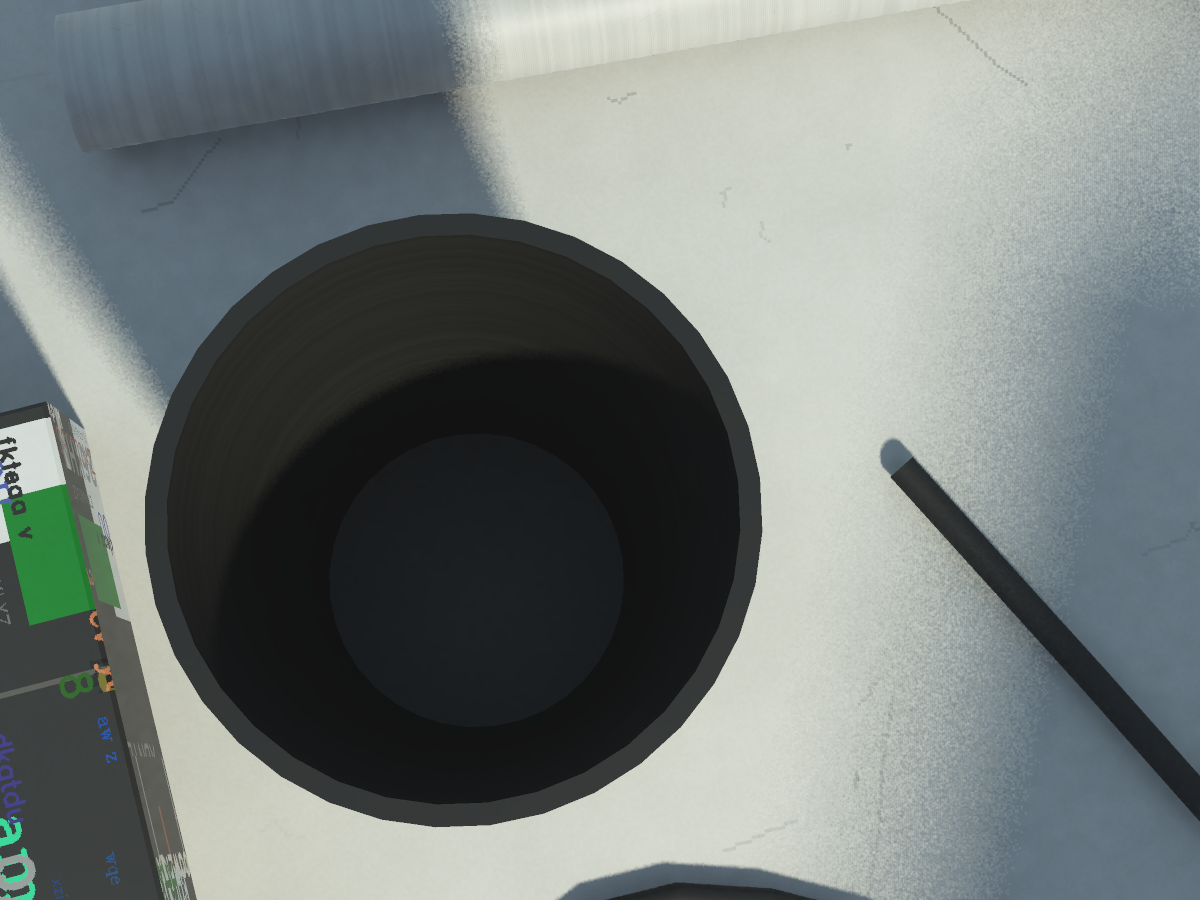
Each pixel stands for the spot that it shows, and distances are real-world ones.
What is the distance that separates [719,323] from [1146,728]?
0.10m

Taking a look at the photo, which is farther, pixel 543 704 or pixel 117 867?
pixel 543 704

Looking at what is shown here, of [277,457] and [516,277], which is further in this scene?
[277,457]

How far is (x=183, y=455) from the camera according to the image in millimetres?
329

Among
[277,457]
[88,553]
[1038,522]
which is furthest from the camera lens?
[1038,522]

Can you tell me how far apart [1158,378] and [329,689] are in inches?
6.43

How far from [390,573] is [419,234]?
0.11 metres

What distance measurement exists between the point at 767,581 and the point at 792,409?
0.104 feet

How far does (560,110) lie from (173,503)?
5.72 inches

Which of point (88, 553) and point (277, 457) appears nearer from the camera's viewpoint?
point (277, 457)

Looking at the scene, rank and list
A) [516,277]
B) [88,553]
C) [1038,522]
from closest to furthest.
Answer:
1. [516,277]
2. [88,553]
3. [1038,522]

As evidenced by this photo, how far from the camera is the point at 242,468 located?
35.8 centimetres

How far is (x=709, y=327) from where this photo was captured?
1.440 ft

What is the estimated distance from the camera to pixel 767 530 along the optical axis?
1.424 ft

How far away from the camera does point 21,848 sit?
0.39 meters

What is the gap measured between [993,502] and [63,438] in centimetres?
16.5

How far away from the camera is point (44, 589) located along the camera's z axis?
15.54 inches

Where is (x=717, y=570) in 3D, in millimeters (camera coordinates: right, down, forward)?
(16, 17, 337)

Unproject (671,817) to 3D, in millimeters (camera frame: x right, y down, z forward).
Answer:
(13, 65, 427)

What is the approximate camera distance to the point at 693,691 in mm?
322

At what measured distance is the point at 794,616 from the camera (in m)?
0.43

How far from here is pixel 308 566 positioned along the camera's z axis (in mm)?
410

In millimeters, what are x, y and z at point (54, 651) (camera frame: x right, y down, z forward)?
(-89, 33, 393)
